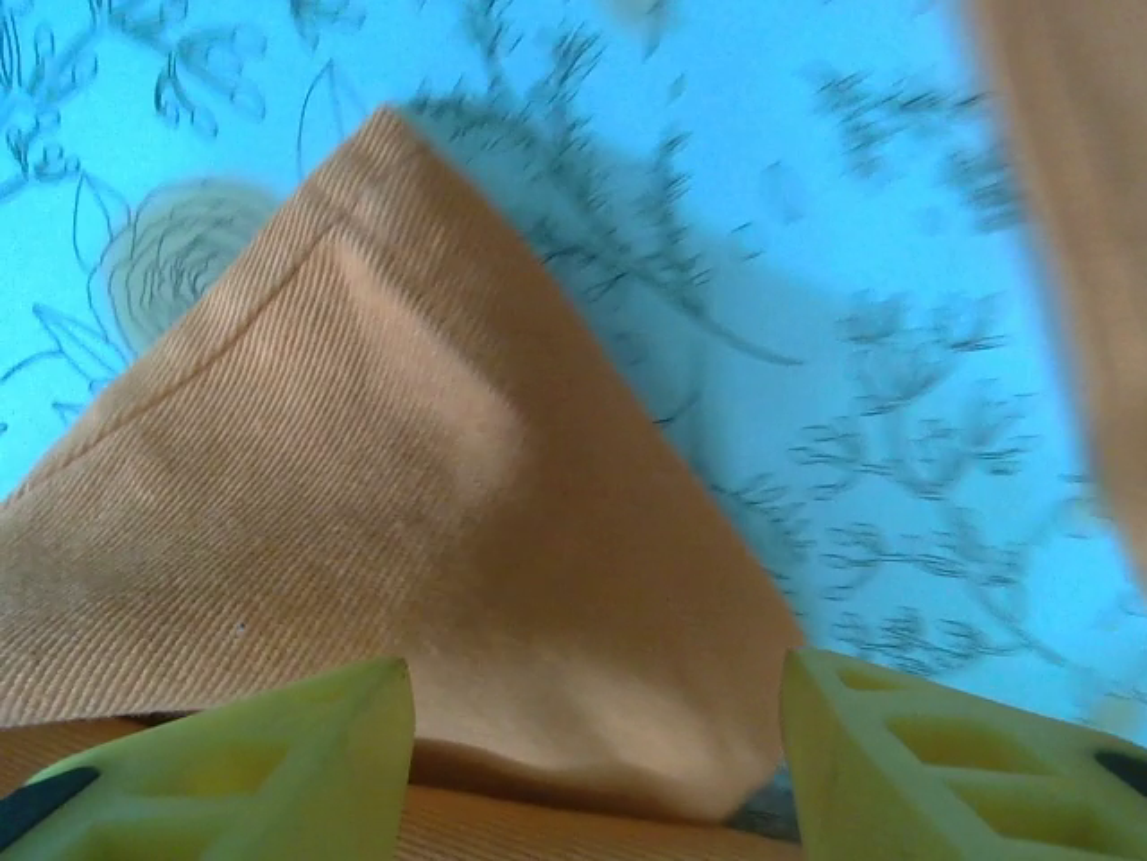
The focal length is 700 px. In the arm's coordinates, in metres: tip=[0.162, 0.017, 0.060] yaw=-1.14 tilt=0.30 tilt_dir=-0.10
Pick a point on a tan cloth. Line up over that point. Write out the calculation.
Tan cloth: at (380, 452)
Where the gripper would land: (566, 600)
Gap right in the picture: about -0.030 m
Gap up in the picture: about 0.026 m
Picture right, in the arm's axes = (cos(yaw), sin(yaw)) = (cos(-1.14), sin(-1.14)) = (0.418, -0.909)
Picture up, in the arm's axes = (-sin(yaw), cos(yaw)) = (0.909, 0.418)
Move = gap right * picture right + gap up * picture up = -0.030 * (0.418, -0.909) + 0.026 * (0.909, 0.418) = (0.011, 0.038) m
Goal = tip + move = (0.162, 0.017) + (0.011, 0.038) = (0.173, 0.055) m
Distance to move = sqrt(0.011^2 + 0.038^2) = 0.040 m
Lined up already (within 0.02 m)? 0.040 >= 0.02, so no
